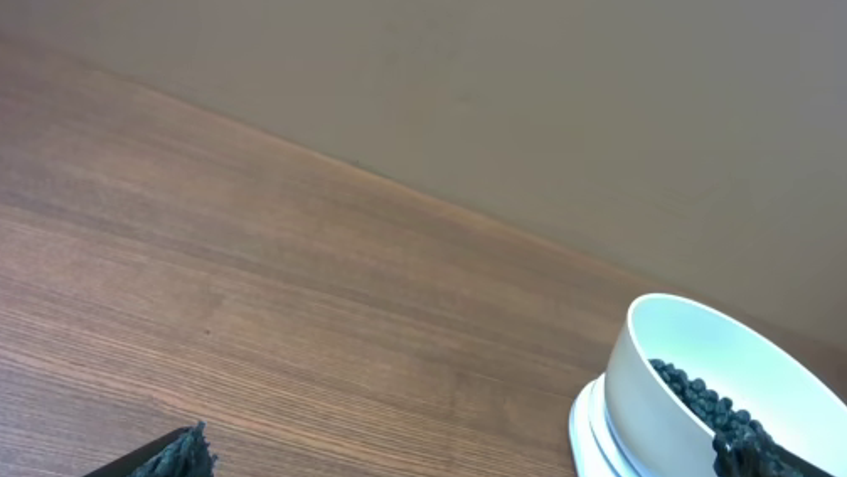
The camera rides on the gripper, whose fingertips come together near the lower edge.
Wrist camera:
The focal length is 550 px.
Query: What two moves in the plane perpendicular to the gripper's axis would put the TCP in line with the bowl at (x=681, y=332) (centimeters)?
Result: Right 14.5 centimeters, down 14.2 centimeters.
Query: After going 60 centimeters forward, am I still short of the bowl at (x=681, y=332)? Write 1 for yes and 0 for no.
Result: 0
